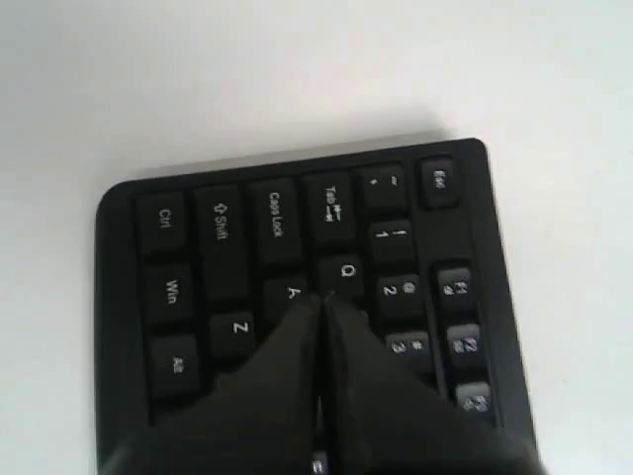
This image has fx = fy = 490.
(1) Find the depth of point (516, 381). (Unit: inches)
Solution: 6.5 in
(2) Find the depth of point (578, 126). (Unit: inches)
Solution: 7.7 in
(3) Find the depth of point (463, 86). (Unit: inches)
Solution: 7.7 in
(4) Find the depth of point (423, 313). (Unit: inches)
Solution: 6.5 in
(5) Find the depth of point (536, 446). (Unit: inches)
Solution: 6.4 in
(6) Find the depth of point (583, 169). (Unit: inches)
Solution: 7.6 in
